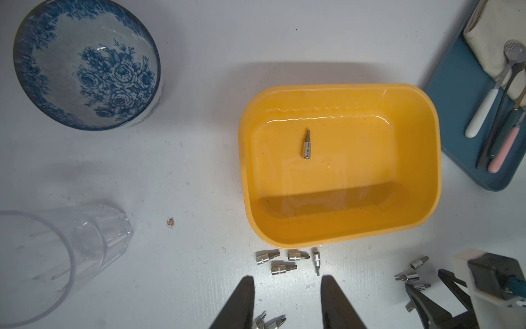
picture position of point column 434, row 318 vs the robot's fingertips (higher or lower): lower
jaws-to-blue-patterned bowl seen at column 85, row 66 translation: 0.204 m left / 0.092 m up / 0.167 m forward
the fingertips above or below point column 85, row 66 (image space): below
